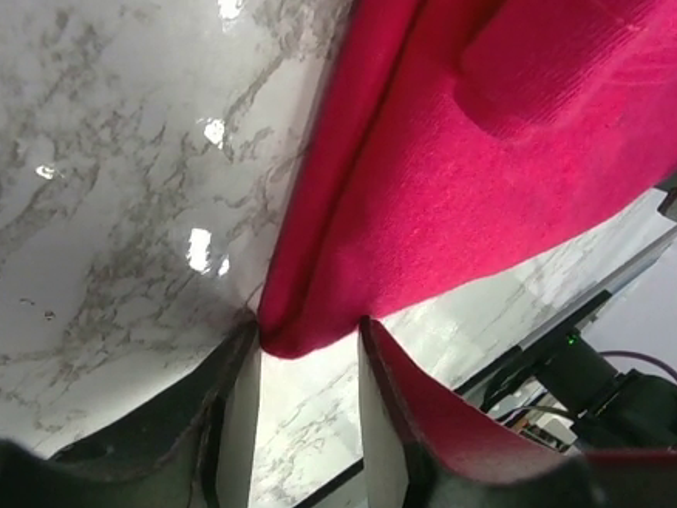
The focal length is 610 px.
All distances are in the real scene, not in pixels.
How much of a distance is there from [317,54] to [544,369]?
0.56 m

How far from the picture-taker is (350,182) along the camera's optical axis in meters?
0.12

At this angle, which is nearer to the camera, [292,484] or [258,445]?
[258,445]

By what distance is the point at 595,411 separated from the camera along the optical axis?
0.58 meters

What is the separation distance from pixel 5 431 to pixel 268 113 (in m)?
0.08

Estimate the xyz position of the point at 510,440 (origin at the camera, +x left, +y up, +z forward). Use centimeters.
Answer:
(-2.2, -2.4, 7.8)

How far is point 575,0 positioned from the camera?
82mm

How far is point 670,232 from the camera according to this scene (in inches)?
27.69

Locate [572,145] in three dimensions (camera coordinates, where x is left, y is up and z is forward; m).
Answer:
(-0.062, 0.029, 0.163)

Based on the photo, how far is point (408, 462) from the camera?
2.75 inches

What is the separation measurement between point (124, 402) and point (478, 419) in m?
0.08

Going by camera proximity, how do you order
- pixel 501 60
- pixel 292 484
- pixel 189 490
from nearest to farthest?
pixel 189 490 < pixel 501 60 < pixel 292 484

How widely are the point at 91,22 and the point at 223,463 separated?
62 mm

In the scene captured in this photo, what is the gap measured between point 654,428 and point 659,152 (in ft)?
1.27

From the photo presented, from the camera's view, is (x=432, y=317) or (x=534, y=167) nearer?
(x=534, y=167)

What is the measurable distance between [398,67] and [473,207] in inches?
1.93

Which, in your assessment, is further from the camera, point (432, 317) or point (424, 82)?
point (432, 317)

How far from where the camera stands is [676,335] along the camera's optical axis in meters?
0.85

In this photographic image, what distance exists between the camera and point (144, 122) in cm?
8.2

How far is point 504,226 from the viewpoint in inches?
6.37

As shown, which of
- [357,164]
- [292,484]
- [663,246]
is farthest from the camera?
[663,246]

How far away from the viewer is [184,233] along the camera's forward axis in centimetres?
10.6

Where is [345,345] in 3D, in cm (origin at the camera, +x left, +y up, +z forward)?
(-0.2, -3.1, 20.9)
